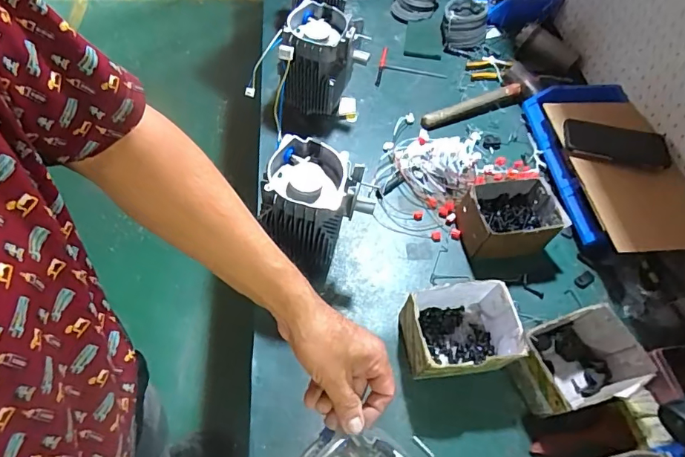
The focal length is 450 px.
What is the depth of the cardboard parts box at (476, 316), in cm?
67.1
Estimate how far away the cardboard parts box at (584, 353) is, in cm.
64.4
